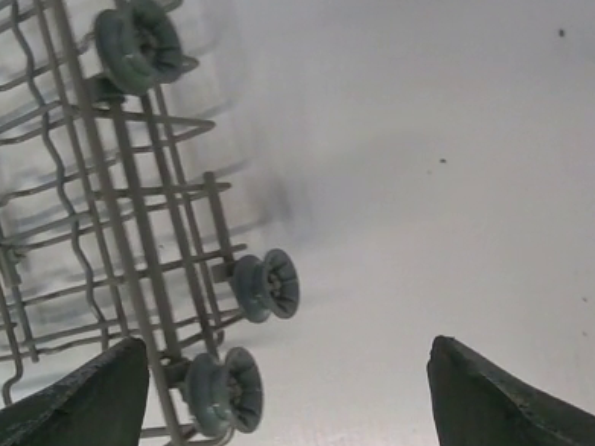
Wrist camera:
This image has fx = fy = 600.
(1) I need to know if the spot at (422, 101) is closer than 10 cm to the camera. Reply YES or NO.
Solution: NO
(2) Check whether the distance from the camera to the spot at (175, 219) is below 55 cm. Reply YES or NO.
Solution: YES
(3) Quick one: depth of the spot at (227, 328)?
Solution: ~30 cm
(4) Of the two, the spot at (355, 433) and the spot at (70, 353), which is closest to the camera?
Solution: the spot at (355, 433)
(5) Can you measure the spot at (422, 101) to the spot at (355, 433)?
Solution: ~16 cm
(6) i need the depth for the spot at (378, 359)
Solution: ~27 cm
